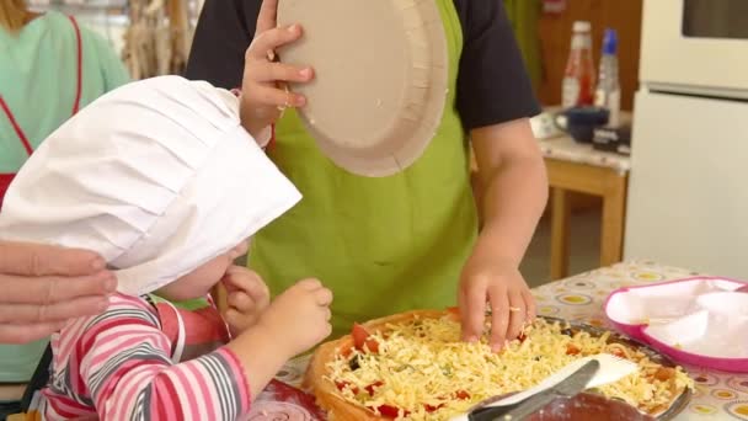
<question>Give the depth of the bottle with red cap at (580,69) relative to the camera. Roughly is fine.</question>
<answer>3.7m</answer>
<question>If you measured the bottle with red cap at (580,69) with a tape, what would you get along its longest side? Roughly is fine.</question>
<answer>0.2m</answer>
